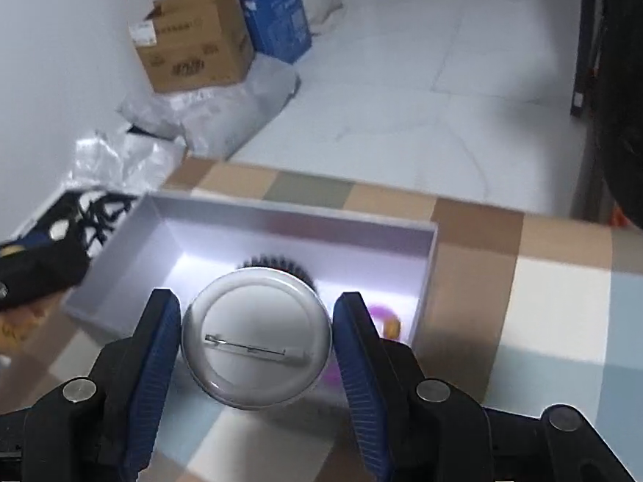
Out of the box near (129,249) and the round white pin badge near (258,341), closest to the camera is the round white pin badge.
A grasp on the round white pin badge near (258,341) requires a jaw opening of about 3.8 centimeters.
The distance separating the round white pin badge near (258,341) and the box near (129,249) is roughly 17.8 centimeters.
